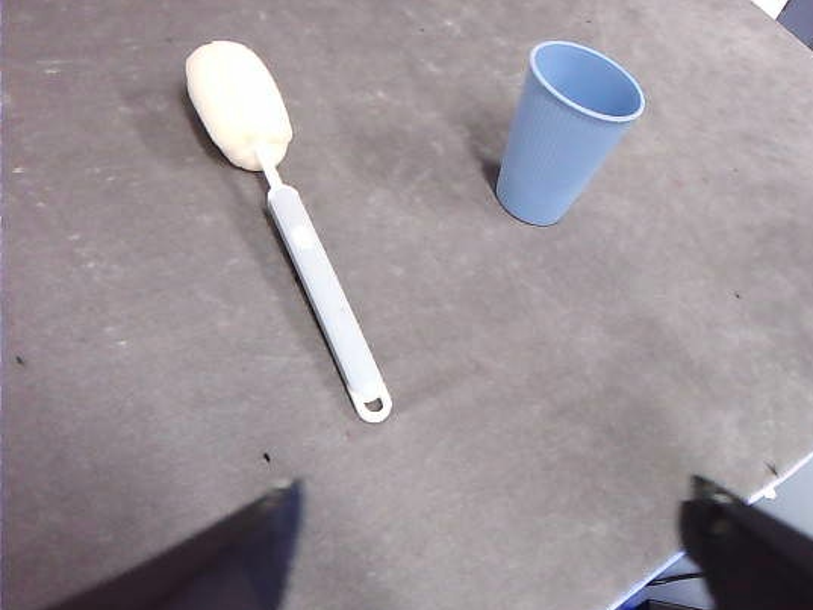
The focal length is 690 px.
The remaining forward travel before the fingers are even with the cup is 418 millimetres.
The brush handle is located 279 millimetres from the end effector's fingertips.
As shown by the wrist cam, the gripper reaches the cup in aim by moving up.
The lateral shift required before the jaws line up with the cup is 61 millimetres to the right.
